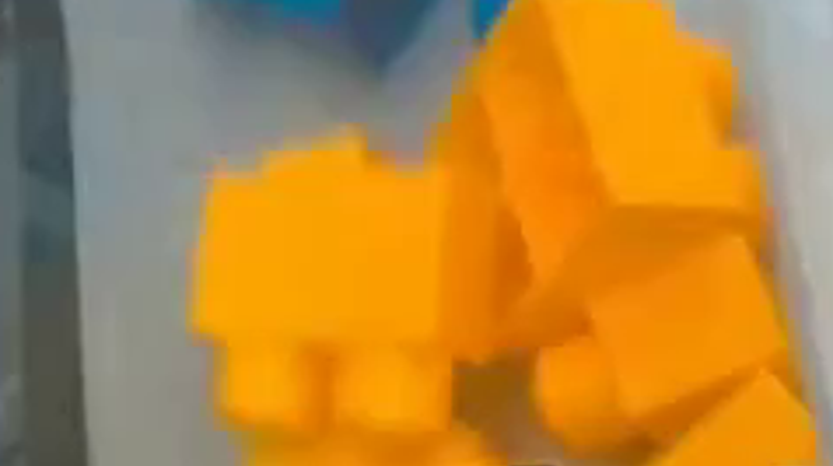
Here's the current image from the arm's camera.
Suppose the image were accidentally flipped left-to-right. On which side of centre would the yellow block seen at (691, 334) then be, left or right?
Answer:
Left.
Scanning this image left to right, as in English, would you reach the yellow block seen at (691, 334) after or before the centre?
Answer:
After.
